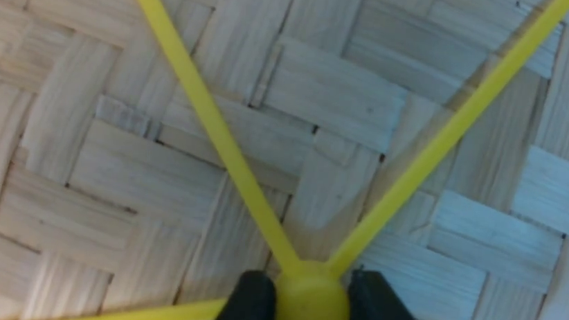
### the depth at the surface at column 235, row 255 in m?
0.119 m

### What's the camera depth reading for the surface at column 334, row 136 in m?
0.121 m

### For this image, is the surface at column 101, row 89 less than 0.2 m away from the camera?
yep

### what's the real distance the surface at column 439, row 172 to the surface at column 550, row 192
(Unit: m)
0.024 m

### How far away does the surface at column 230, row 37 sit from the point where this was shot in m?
0.119 m

